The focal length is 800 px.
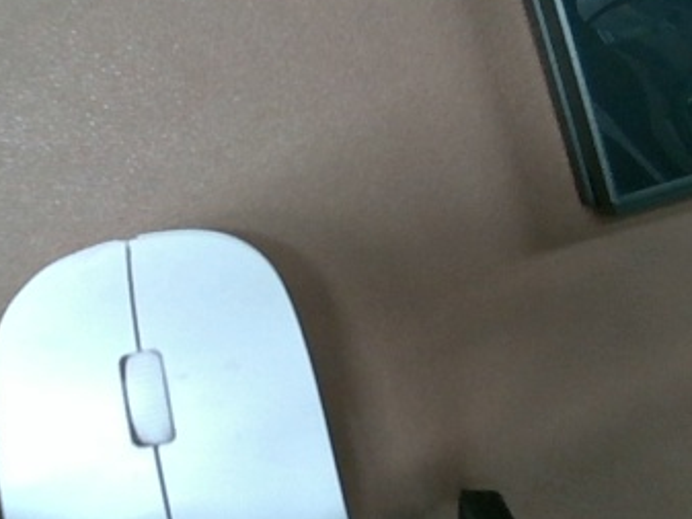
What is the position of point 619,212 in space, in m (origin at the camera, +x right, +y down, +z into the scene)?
(0.047, -0.008, 0.142)

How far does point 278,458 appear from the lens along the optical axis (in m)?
0.137

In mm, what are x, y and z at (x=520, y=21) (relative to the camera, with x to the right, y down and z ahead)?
(32, -44, 147)

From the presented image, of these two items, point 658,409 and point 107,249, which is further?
point 658,409

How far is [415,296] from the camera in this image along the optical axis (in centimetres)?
15.1

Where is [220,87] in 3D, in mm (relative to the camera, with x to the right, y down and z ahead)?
(-23, -32, 145)

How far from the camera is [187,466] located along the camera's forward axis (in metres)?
0.135

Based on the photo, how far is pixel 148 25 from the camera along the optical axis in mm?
143

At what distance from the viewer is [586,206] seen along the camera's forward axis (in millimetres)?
151

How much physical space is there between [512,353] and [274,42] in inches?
2.89

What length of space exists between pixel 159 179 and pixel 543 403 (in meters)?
0.083

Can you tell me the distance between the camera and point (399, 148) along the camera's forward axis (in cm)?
14.8

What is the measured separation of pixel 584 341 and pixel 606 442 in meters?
0.020

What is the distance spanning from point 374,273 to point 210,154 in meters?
0.038

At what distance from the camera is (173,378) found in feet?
0.442

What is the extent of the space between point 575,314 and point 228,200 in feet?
0.224

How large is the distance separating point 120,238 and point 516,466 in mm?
86

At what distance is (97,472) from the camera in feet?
0.441

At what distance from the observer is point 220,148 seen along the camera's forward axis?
0.146 m
